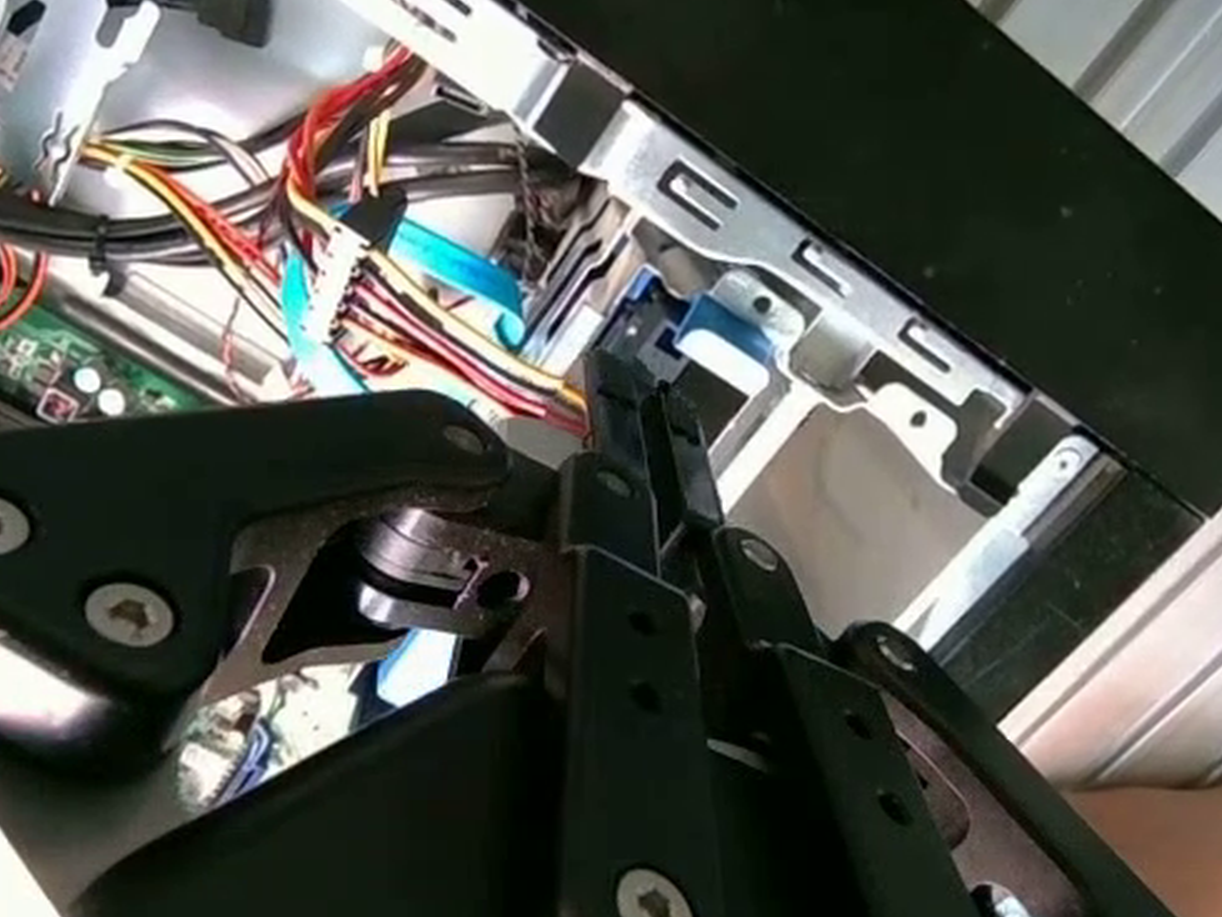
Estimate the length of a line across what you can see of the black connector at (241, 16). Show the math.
Real size: about 2.1 cm
Endpoints: (197, 5), (272, 24)
Size in the image = sqrt((272 - 197)^2 + (24 - 5)^2) = 77 px
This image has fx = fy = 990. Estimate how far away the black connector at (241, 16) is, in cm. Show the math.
Distance from the camera = focal length * real size / size in the image = 990 * 2.1 / 77 = 27.0 cm
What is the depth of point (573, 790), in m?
0.070
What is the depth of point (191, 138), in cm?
28.3
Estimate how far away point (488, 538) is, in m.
0.110
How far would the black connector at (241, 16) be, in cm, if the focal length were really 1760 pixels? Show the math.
Distance from the camera = focal length * real size / size in the image = 1760 * 2.1 / 77 = 48.0 cm
